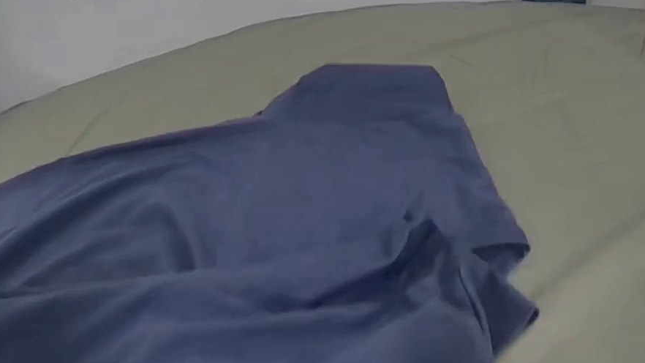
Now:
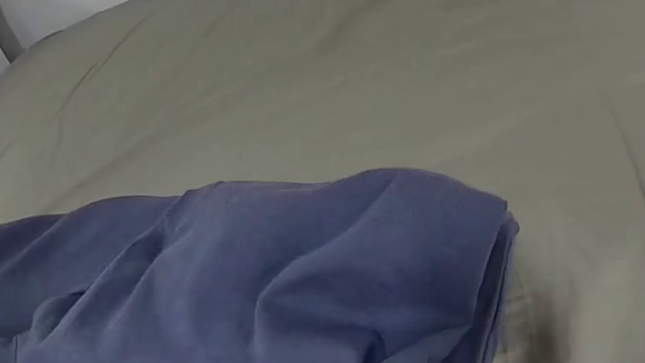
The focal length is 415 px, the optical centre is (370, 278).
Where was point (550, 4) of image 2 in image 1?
[557, 128]
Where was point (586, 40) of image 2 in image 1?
[605, 184]
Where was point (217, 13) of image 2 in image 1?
[180, 118]
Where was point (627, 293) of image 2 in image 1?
out of view
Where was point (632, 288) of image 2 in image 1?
out of view
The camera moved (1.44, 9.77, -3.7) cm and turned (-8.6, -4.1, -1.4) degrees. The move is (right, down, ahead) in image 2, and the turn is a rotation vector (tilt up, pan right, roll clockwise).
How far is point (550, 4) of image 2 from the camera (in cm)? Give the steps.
Same point in image 1: (557, 128)
Lens distortion: too large to triangulate
Depth ≈ 33.7 cm
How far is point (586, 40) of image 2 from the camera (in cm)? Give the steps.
Same point in image 1: (605, 184)
Lens distortion: too large to triangulate
Depth ≈ 28.8 cm
